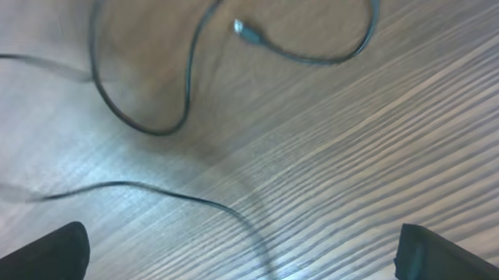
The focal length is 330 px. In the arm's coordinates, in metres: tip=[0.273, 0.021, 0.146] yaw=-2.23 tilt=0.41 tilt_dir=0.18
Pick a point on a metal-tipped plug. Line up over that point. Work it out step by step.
Metal-tipped plug: pixel (247, 31)
Where the gripper would land: (314, 134)
Offset right in the image ≈ -0.053 m
Offset up in the image ≈ 0.077 m
Image right, in the arm's axes = (cos(yaw), sin(yaw)) = (cos(-2.23), sin(-2.23)) = (-0.612, -0.790)
Image up, in the arm's axes = (-sin(yaw), cos(yaw)) = (0.790, -0.612)
Move = offset right × image right + offset up × image up = -0.053 × (-0.612, -0.790) + 0.077 × (0.790, -0.612) = (0.093, -0.005) m
Target = tip + move = (0.273, 0.021) + (0.093, -0.005) = (0.366, 0.016) m
Distance to move = √(0.093² + (-0.005)²) = 0.093 m
Lined up already (within 0.02 m)? 0.093 ≥ 0.02, so no
